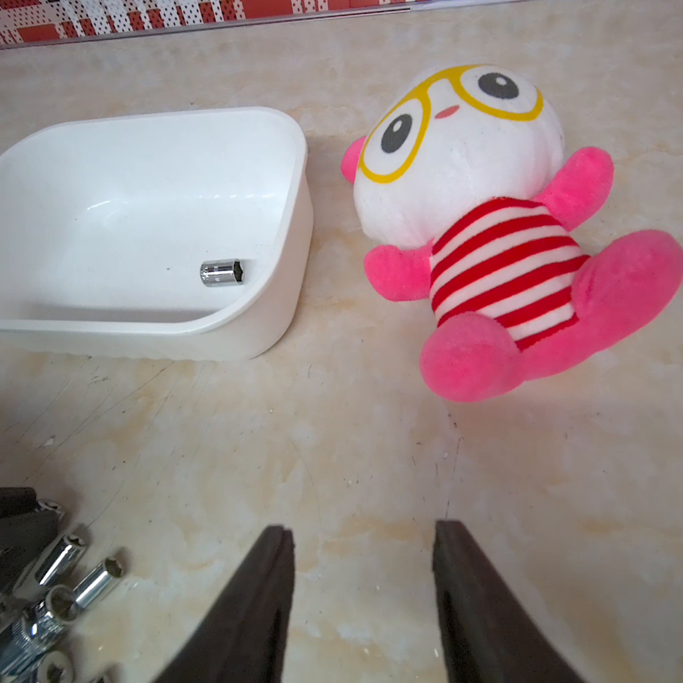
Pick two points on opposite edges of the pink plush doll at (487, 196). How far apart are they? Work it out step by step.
Physical size ≈ 16.5 cm
Opposite edges: (423, 80), (580, 362)
Size in pixels = sqrt((580 - 423)^2 + (362 - 80)^2) = 323 px
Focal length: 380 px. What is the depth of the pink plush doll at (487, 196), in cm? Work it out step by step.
Depth = focal length * physical size / size in pixels = 380 * 16.5 / 323 = 19.4 cm
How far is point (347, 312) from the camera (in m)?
0.260
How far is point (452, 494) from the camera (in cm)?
20.2
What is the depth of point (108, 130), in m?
0.287
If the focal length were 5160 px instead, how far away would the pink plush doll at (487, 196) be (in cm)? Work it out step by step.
Depth = focal length * physical size / size in pixels = 5160 * 16.5 / 323 = 263.6 cm
